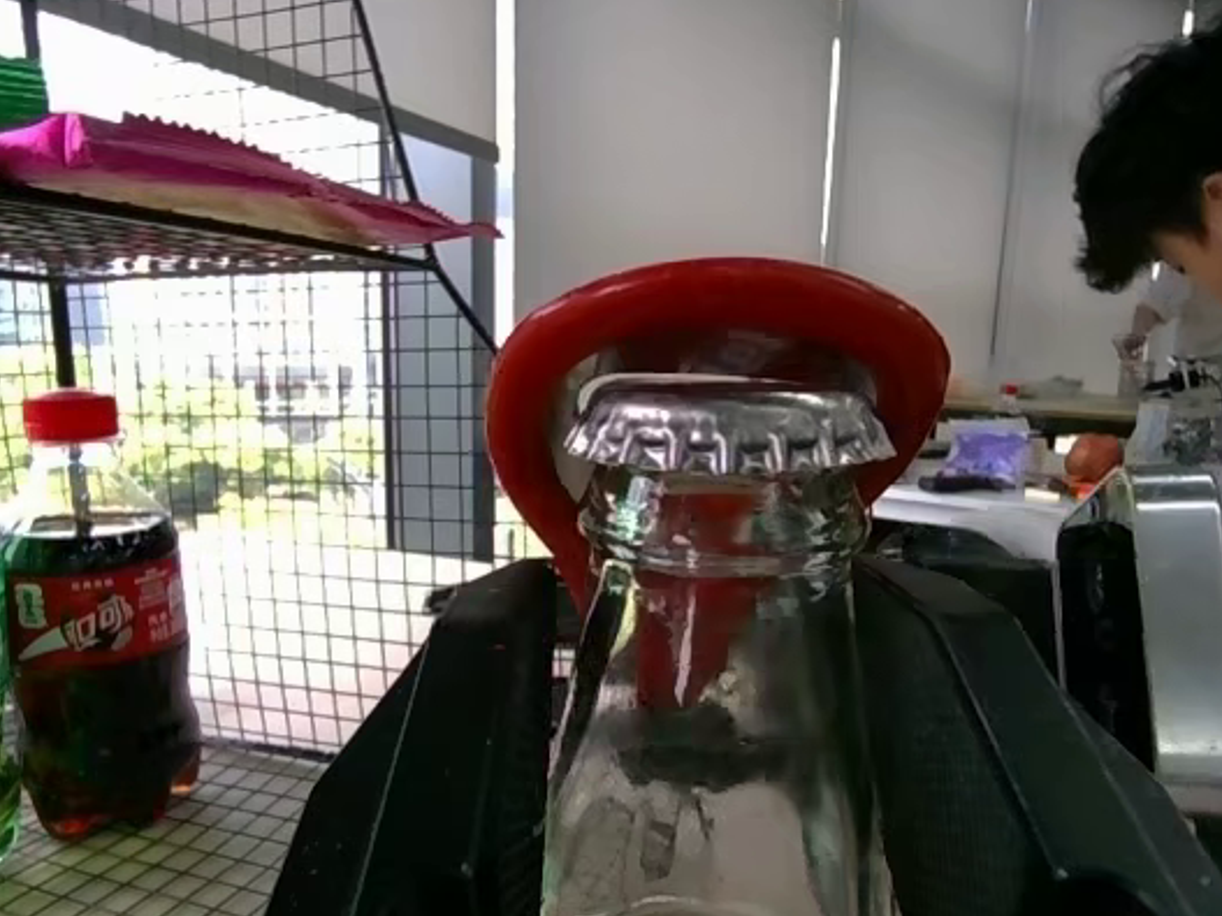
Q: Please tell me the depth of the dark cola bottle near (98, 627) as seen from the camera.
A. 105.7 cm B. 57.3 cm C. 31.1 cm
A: C
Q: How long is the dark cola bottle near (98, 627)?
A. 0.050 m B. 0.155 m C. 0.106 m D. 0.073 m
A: B
